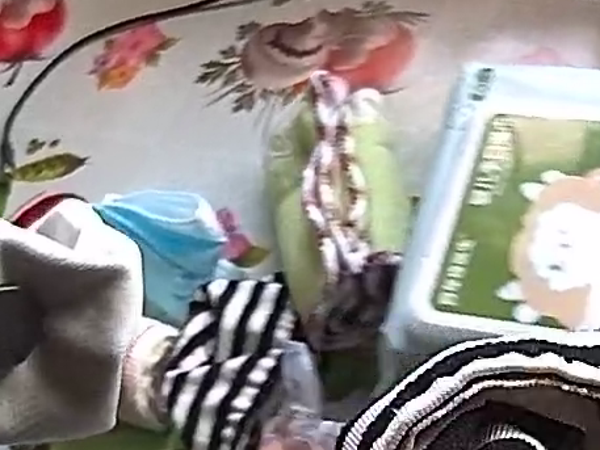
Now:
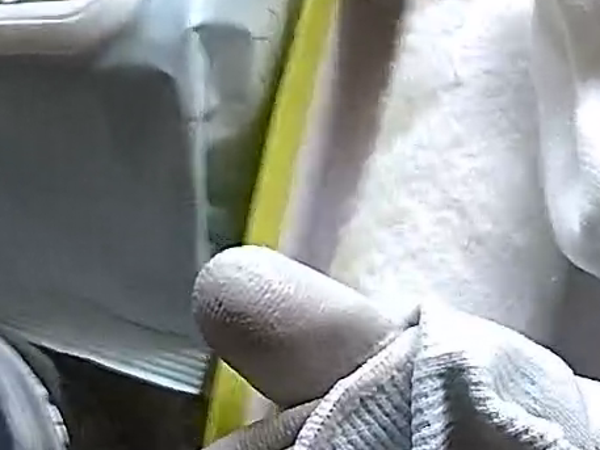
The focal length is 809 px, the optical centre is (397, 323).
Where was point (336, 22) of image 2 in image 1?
out of view
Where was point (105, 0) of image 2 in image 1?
[595, 335]
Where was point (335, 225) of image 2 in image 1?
out of view
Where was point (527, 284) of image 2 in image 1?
out of view
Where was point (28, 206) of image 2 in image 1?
out of view
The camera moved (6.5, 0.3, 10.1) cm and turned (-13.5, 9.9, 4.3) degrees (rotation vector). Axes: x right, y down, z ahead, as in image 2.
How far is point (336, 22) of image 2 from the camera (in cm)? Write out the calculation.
Match in image 1: out of view, so can't triangulate
Estimated depth ~ 16.4 cm
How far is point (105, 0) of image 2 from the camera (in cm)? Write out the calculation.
Match in image 1: (595, 335)
Lens distortion: too large to triangulate
Estimated depth ~ 12.5 cm
